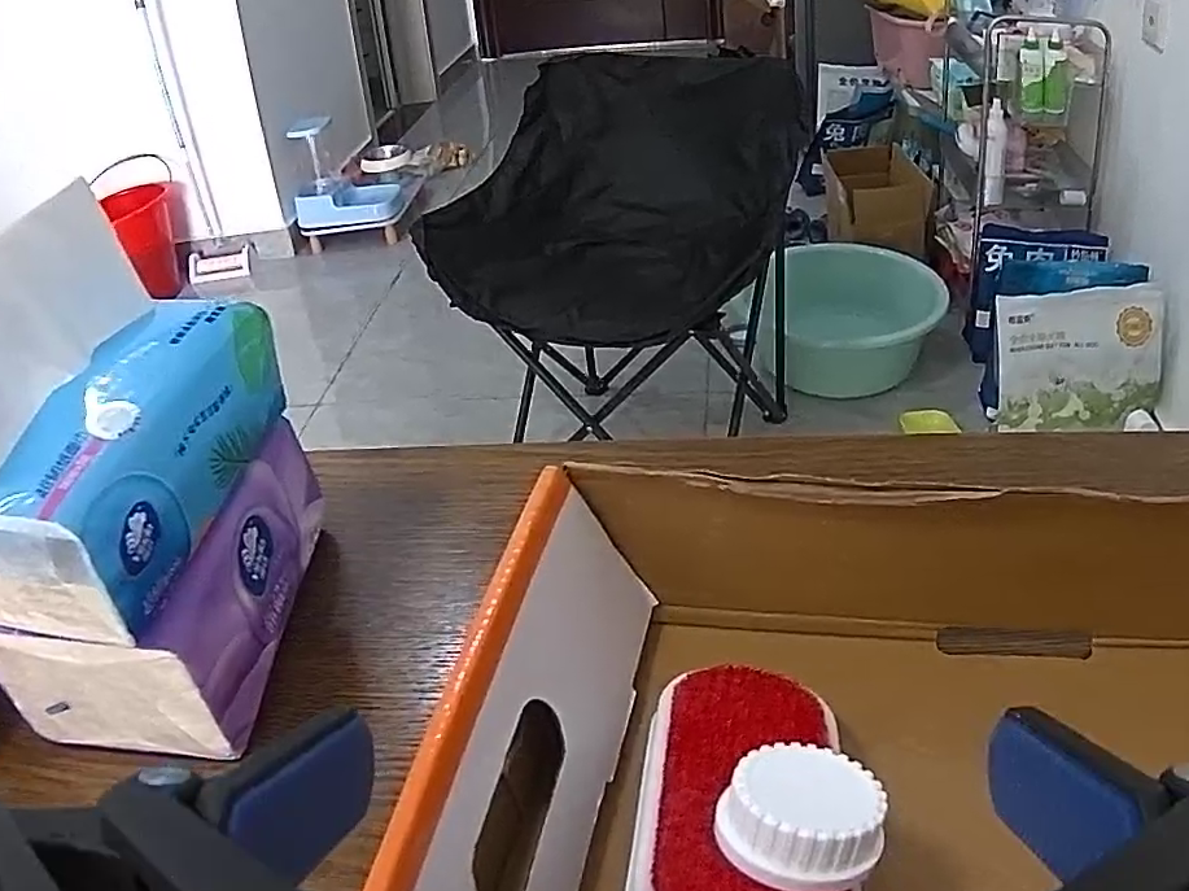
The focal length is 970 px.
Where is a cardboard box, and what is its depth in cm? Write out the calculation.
Position in the image: (879, 196)
Edges: (827, 192), (931, 206)
Apparent size = √((931 - 827)² + (206 - 192)²) = 105 px
Real size ≈ 22.7 cm
Depth = focal length · real size / apparent size = 970 · 22.7 / 105 = 209.7 cm
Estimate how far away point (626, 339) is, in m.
1.301
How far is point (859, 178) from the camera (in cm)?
218.3
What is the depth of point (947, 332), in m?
1.927
